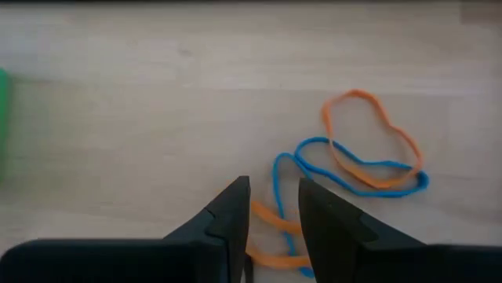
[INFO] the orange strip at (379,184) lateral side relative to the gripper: right
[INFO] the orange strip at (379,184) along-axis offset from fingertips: 4 centimetres
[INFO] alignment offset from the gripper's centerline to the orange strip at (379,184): right 6 centimetres and down 2 centimetres
